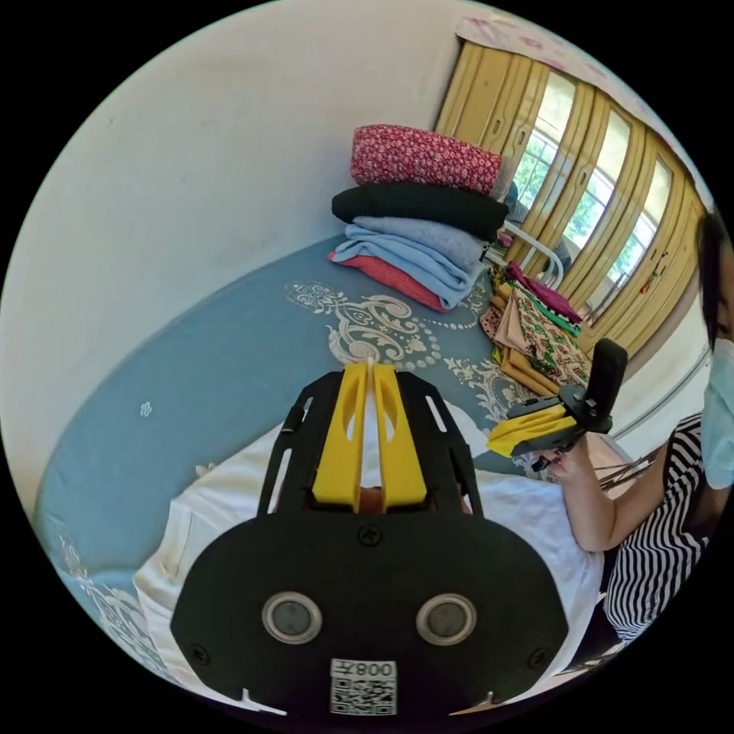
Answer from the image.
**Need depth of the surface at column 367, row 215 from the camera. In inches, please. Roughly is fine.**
Close to 16 inches.

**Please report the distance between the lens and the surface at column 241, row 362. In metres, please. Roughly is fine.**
Roughly 0.30 metres.

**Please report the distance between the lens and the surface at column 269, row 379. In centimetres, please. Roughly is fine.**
About 30 centimetres.

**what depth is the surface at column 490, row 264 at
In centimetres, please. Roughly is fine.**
About 86 centimetres from the camera.

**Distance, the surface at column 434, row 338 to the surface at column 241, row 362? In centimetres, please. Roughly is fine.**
Somewhere around 37 centimetres.

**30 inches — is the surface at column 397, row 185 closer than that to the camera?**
Yes

